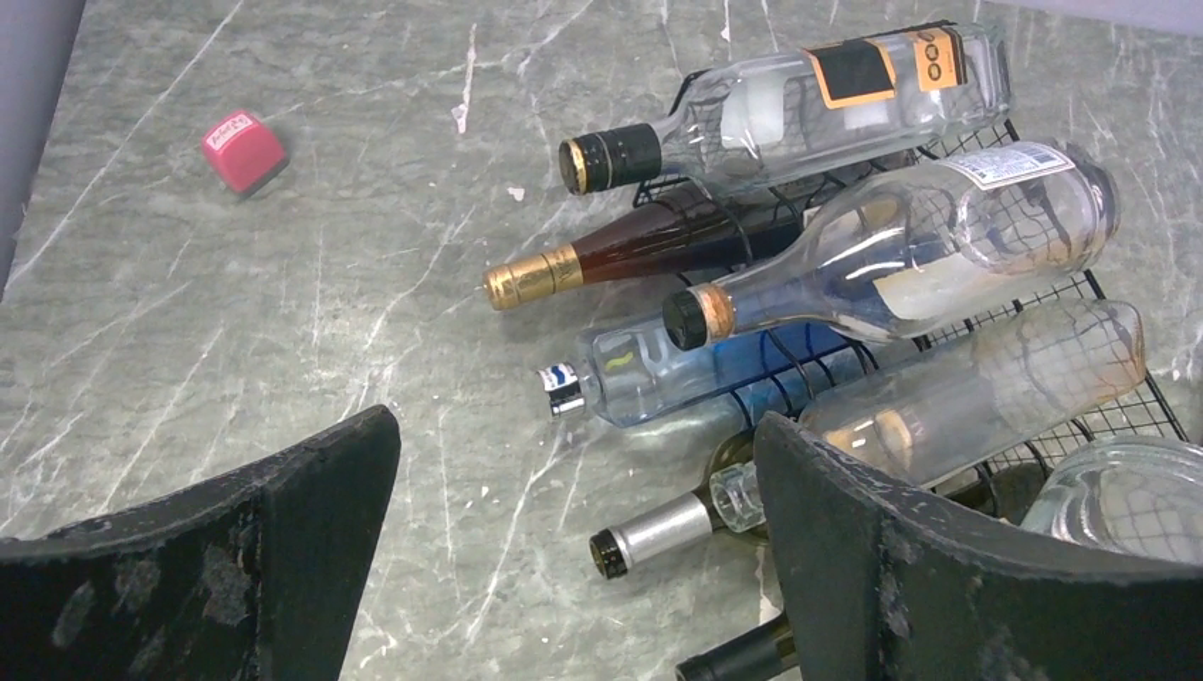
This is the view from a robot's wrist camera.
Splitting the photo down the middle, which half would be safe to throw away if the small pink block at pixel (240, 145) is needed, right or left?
right
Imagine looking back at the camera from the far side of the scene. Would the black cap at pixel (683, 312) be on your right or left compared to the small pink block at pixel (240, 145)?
left
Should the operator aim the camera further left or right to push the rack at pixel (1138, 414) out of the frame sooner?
left
